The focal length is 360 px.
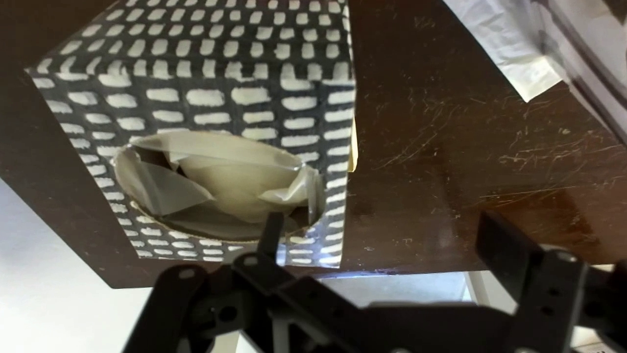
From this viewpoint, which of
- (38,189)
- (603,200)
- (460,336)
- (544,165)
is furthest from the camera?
(38,189)

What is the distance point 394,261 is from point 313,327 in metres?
0.424

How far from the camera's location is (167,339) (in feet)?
0.270

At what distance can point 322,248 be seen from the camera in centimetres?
17.9

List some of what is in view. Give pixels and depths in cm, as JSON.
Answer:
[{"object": "checkered box", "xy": [210, 105], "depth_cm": 12.1}]

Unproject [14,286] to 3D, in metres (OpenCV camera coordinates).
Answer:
(-0.590, 0.210, 0.704)

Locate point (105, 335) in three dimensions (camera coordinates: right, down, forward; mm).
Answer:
(-515, 384, 881)

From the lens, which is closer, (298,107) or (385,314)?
(385,314)

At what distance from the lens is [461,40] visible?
0.281m

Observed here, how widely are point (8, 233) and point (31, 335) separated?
22.5cm

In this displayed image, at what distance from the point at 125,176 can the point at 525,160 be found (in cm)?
35.2

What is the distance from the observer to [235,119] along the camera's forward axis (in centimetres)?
12.4

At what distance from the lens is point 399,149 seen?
35.6cm

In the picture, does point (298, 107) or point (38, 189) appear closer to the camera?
point (298, 107)

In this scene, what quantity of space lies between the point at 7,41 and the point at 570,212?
0.578 meters

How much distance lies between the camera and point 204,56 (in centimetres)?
11.9

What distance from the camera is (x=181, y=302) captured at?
0.310ft

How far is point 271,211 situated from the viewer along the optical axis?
0.152m
